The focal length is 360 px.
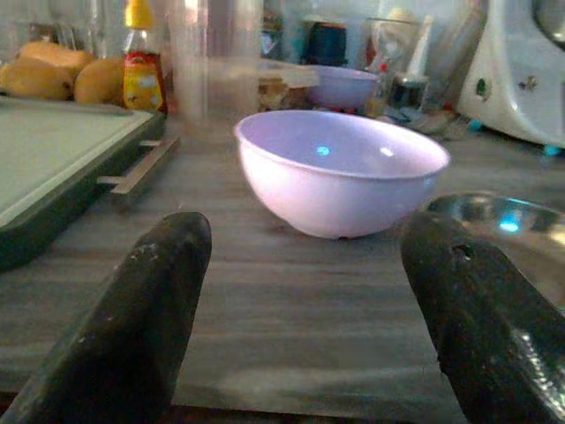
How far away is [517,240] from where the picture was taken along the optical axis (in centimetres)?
26.1

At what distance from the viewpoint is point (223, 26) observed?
0.365 m

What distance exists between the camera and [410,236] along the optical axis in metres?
0.097

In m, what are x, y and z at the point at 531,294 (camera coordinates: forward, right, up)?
(0.063, 0.043, -0.014)

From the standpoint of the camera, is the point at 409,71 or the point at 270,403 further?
the point at 409,71

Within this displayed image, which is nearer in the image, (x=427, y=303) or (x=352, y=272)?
(x=427, y=303)

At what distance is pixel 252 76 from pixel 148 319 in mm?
400

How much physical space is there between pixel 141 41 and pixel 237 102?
0.150 metres

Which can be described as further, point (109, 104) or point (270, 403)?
point (109, 104)

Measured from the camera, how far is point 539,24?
0.527m

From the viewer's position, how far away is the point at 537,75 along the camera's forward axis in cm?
50.9

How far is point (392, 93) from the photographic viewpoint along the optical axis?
0.663 meters

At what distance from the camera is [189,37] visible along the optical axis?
1.203ft

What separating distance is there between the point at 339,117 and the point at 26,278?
25.3cm

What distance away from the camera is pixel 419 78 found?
65.6 centimetres

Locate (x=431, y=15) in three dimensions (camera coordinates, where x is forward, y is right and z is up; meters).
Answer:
(0.654, 0.267, 0.363)

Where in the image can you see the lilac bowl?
(340, 172)

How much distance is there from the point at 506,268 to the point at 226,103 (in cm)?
38.7
